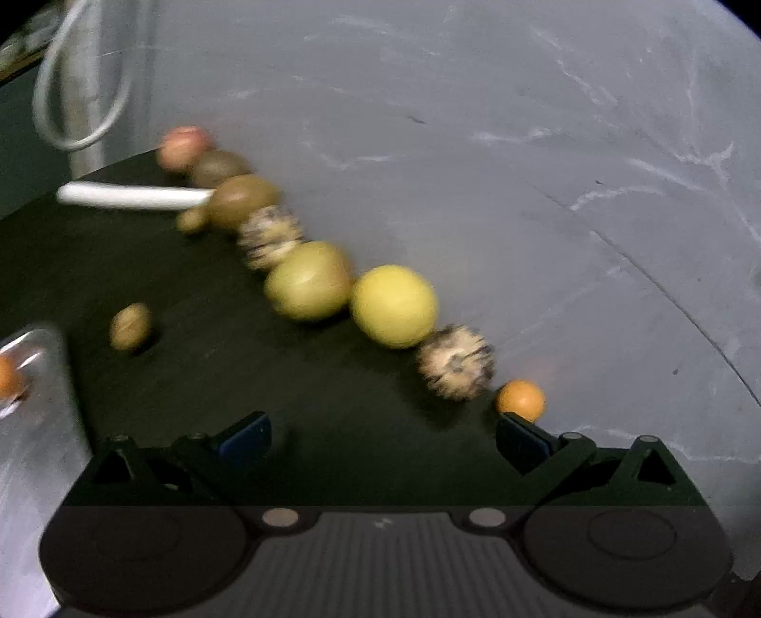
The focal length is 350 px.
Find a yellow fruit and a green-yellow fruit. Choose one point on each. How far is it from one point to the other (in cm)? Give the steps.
Yellow fruit: at (394, 305), depth ≈ 22.6 cm
Green-yellow fruit: at (308, 281), depth ≈ 22.2 cm
Gap across the image ≈ 5.7 cm
Depth gap = 22.6 − 22.2 = 0.4 cm
Straight-line distance = √(gap across the image² + depth gap²) = √(5.7² + 0.4²) = 5.7 cm
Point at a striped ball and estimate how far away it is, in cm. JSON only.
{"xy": [270, 236], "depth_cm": 23.9}
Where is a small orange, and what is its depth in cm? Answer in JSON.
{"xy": [521, 400], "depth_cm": 22.6}
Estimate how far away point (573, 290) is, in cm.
18.9
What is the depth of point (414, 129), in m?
0.201
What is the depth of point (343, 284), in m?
0.234
